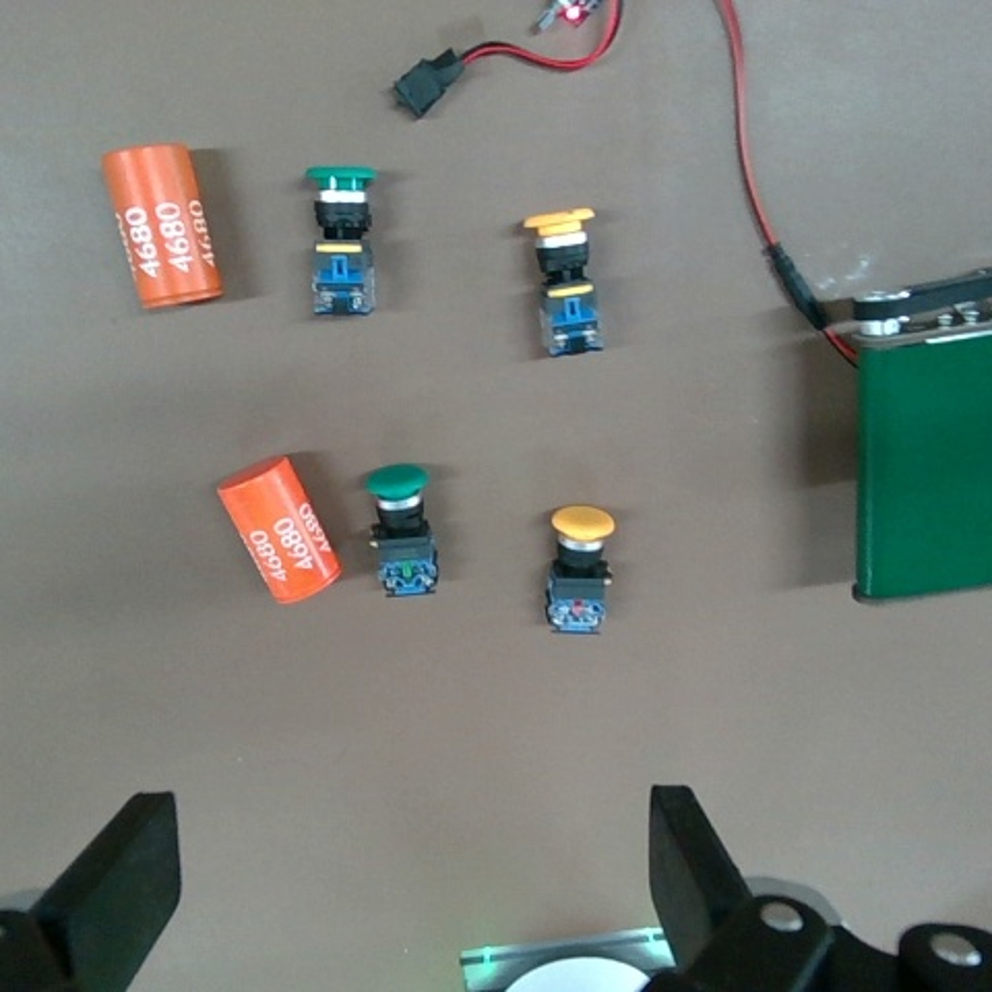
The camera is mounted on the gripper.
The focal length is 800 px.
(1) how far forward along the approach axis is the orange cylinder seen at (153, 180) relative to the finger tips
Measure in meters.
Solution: About 0.267 m.
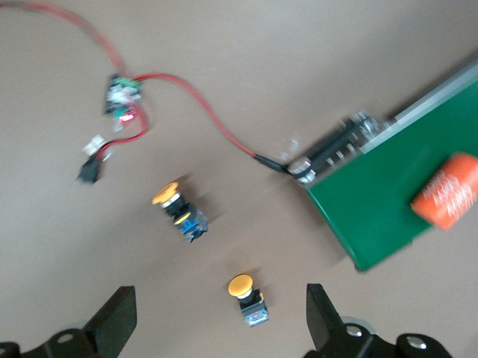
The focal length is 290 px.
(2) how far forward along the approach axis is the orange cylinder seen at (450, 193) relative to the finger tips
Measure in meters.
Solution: About 0.179 m.
